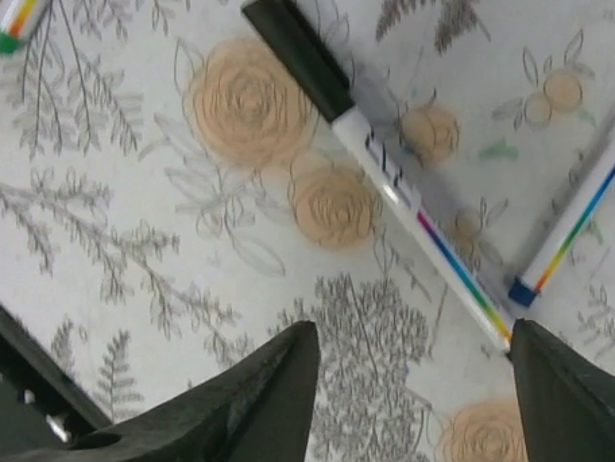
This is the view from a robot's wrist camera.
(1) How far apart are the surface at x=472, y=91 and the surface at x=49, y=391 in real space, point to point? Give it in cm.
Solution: ~18.3 cm
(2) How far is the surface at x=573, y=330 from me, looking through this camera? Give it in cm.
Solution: ~19.0 cm
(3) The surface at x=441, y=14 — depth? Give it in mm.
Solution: ~177 mm
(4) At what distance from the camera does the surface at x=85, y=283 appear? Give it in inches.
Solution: ~8.5 in
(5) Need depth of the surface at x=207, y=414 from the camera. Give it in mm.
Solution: ~86 mm
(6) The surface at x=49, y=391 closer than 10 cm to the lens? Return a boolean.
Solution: false
